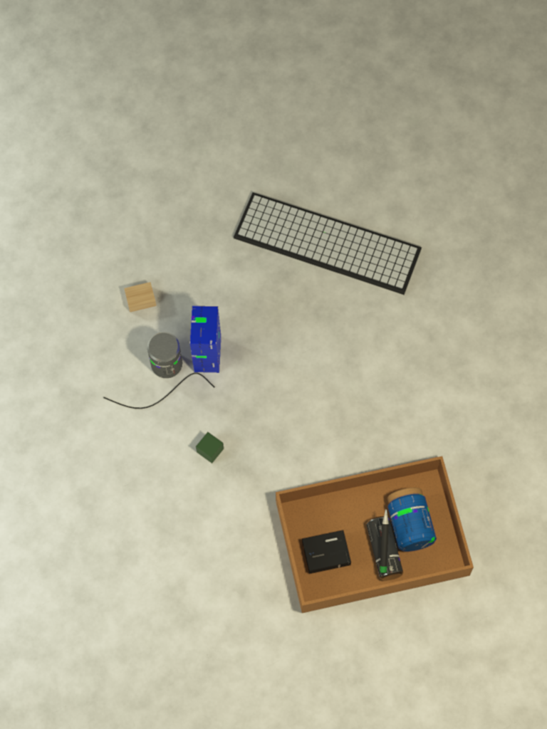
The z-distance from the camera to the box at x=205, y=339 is 11.1 feet.
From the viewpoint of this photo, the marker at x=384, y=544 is 10.8 feet away.
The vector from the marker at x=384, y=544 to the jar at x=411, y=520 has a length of 0.3 feet.
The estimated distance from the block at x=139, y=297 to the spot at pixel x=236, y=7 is 2.8 feet.
